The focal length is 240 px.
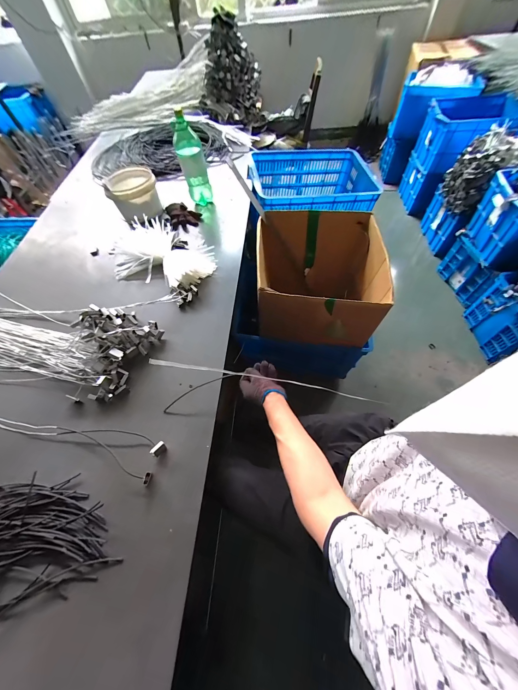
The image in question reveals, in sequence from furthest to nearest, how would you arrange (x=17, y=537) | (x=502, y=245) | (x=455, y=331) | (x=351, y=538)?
(x=455, y=331), (x=502, y=245), (x=17, y=537), (x=351, y=538)

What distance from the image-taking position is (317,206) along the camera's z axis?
115.0 centimetres

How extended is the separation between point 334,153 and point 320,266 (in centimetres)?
72.7

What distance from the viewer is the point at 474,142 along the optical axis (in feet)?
5.65

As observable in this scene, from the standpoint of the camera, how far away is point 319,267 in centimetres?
126.6

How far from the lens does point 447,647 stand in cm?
15.8

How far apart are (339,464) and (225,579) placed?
124.8cm

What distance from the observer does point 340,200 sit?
1178 mm

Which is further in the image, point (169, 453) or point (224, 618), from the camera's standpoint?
point (224, 618)

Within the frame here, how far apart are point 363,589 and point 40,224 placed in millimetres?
1684

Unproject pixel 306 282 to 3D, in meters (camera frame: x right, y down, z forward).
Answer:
(0.268, -0.345, 1.353)

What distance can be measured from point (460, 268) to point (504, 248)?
1.143 feet

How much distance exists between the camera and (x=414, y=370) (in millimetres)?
1520

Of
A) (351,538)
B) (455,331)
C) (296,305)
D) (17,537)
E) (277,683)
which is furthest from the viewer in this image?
(455,331)

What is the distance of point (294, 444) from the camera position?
466 mm

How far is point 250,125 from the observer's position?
177.5 centimetres

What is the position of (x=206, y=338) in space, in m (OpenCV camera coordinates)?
(-0.174, -0.019, 0.828)

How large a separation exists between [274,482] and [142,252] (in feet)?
3.02

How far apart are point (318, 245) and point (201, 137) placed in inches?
41.22

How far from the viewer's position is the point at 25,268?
117.6 cm

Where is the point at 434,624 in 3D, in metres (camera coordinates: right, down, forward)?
(0.127, 0.203, 0.172)

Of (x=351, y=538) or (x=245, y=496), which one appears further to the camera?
(x=245, y=496)
